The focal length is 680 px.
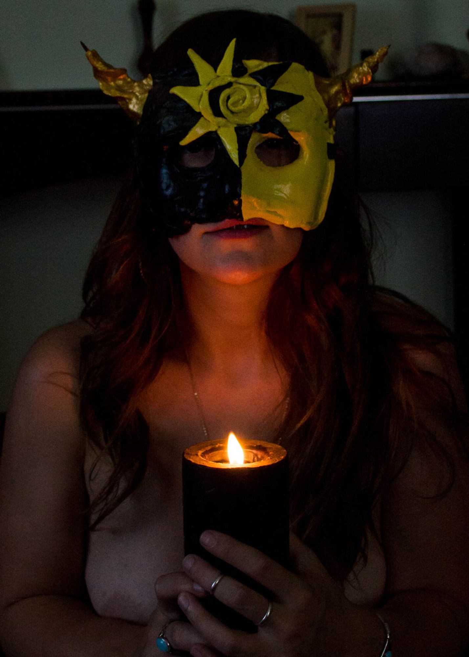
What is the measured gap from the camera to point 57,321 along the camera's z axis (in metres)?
2.24

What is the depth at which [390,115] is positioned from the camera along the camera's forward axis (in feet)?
5.91

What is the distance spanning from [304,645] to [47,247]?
5.83ft

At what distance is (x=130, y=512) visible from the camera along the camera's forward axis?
100 centimetres

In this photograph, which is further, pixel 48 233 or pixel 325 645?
pixel 48 233

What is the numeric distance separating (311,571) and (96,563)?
464 mm

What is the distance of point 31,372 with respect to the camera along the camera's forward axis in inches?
41.6

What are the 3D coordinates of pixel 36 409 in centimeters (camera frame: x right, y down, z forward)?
(-30, 12, 102)

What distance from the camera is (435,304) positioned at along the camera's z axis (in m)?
2.28

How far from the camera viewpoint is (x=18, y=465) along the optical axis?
3.30 feet

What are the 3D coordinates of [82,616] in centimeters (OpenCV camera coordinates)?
(-20, 39, 92)

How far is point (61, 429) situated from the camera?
1.01 meters

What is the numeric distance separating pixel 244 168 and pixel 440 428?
0.49 metres

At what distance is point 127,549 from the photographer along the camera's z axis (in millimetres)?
986

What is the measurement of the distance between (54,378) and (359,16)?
5.03 feet

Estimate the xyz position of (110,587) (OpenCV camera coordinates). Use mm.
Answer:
(-178, 372, 976)

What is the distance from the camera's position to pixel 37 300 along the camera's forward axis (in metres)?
2.22

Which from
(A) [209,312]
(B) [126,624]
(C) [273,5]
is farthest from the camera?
(C) [273,5]

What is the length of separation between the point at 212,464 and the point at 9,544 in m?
0.58

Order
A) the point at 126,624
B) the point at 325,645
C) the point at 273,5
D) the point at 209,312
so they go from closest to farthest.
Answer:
the point at 325,645, the point at 126,624, the point at 209,312, the point at 273,5

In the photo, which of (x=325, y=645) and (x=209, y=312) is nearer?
(x=325, y=645)

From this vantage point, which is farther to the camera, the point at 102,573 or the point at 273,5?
the point at 273,5

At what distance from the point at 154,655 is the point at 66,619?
0.26m
